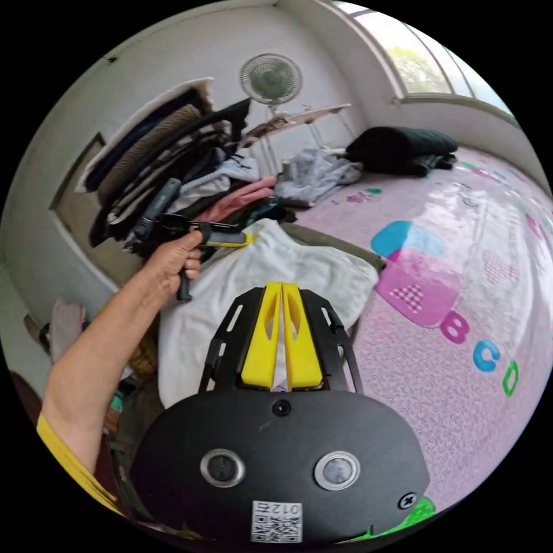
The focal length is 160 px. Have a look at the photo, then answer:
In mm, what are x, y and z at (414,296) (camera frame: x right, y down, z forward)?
(223, 31, 205)

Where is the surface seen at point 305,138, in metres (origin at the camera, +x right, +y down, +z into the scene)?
(0.258, -1.252, 1.155)

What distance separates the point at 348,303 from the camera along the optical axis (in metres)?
0.20

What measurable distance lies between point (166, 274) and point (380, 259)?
348mm

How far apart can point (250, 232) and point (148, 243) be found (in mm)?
291

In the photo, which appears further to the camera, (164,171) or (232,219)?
(232,219)

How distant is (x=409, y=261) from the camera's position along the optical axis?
25.0cm

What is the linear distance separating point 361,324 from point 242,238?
0.28 metres

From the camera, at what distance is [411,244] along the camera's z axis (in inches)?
10.66

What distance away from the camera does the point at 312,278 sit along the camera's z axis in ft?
0.80

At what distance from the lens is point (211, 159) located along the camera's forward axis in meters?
0.32

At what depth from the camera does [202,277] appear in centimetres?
35.1

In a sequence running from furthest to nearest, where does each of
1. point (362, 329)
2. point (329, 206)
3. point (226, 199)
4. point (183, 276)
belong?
point (329, 206) > point (226, 199) > point (183, 276) > point (362, 329)

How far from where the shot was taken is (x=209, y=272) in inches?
13.88

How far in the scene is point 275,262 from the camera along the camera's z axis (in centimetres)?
29.7

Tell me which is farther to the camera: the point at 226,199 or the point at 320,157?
the point at 320,157

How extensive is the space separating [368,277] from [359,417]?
0.685 feet

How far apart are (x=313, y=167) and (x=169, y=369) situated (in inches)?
35.92

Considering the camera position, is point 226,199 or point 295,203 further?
point 295,203

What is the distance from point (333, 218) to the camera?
0.47 m

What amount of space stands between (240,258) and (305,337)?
28.6cm

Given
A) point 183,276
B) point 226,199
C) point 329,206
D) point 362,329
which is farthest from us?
point 329,206

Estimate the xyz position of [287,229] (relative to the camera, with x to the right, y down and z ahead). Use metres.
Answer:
(0.029, -0.129, 0.435)
